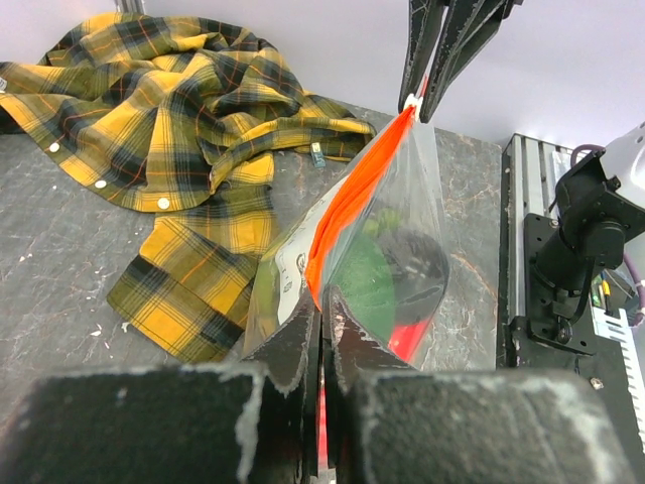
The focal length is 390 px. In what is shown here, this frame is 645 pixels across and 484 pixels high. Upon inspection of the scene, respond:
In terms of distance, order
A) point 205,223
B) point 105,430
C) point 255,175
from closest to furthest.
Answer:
point 105,430 < point 205,223 < point 255,175

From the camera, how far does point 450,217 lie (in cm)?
52.5

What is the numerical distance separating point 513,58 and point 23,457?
0.708 meters

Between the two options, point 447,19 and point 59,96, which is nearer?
point 447,19

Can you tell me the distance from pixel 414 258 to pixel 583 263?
261 mm

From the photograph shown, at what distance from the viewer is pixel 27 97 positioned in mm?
521

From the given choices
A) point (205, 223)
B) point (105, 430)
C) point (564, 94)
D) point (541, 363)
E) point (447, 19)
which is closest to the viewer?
point (105, 430)

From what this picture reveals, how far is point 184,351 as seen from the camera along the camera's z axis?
356 mm

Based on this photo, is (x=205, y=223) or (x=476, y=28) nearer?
(x=476, y=28)

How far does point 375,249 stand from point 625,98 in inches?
23.77

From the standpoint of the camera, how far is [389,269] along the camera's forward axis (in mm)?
232

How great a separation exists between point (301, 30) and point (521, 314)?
0.557 meters

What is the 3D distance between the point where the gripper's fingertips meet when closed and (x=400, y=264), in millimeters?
102

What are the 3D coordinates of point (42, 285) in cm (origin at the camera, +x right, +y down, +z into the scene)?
(-28.4, 4.4, 38.7)

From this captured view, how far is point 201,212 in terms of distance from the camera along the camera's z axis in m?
0.460

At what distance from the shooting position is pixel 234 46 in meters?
0.642

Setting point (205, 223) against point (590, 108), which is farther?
point (590, 108)

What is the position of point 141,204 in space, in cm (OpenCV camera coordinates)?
(-21.7, -4.3, 45.5)

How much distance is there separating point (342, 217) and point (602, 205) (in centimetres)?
31.8

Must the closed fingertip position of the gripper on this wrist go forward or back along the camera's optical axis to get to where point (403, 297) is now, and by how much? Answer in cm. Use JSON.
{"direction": "forward", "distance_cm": 8.5}

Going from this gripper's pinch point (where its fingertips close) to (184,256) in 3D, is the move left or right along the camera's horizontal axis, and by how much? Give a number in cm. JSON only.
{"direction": "left", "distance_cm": 12.9}

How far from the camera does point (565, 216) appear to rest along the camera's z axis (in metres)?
0.385

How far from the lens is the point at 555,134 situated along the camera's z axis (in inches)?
26.04

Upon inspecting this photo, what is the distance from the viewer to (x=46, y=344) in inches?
13.75

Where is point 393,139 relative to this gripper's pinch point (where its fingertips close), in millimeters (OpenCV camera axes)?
(34, -69, 42)

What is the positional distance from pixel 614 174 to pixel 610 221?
42 mm

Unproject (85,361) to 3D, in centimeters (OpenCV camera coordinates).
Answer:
(-21.5, 10.6, 34.3)
